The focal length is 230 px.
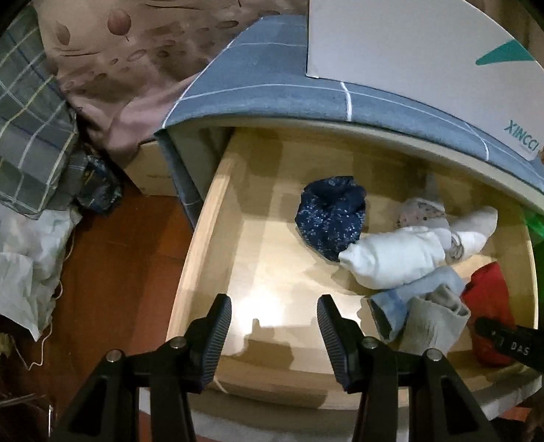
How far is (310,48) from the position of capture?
0.139 metres

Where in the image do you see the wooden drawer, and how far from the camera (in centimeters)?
(218, 191), 19.2 centimeters

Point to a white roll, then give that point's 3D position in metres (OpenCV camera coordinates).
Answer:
[391,257], at (0.101, 0.029, 0.171)

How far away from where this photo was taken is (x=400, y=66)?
0.132 m

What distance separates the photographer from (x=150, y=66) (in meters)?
0.418

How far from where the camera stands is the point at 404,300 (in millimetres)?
167

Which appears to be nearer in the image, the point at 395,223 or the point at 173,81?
the point at 395,223

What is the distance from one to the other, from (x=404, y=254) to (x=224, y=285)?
0.575 ft

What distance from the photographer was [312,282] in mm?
228

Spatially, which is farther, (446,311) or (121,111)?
(121,111)

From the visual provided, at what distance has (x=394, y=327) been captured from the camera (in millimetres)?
159

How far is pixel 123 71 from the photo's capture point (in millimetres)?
401

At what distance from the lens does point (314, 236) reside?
22.4 centimetres

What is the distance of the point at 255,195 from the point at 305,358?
0.194m

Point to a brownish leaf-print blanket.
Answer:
(123, 58)

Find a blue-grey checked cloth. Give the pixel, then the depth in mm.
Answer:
(277,84), 145 mm

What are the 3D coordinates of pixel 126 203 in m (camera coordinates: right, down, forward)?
(-0.524, -0.073, 0.693)

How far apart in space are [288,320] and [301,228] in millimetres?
96

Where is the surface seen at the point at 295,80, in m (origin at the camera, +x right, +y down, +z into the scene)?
(0.018, -0.110, 0.152)

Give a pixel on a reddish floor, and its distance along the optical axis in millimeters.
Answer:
(112, 272), 578 millimeters

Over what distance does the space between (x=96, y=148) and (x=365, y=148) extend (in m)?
0.778

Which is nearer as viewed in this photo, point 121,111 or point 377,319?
point 377,319

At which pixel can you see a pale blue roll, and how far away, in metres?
(419,290), 0.166 metres
